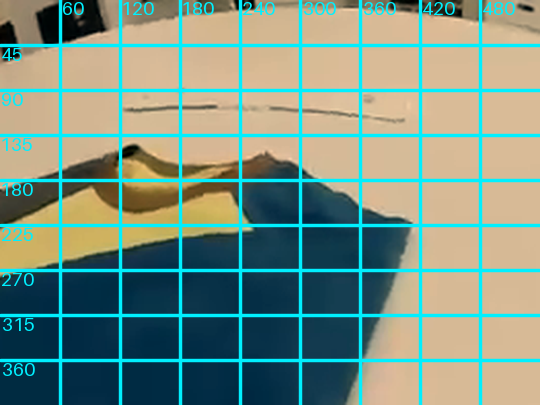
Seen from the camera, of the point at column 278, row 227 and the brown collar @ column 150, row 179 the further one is the brown collar @ column 150, row 179.
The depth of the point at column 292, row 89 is 42.5 centimetres.
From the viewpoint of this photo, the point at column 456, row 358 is 15.1 centimetres away.
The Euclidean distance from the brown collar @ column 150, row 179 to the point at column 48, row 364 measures 15.4 centimetres.
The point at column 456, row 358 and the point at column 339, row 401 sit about 5.4 centimetres from each other.
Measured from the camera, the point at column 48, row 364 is 16.5 centimetres away.
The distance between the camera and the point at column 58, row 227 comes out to 26.6 centimetres.
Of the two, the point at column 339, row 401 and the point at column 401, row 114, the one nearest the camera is the point at column 339, row 401.
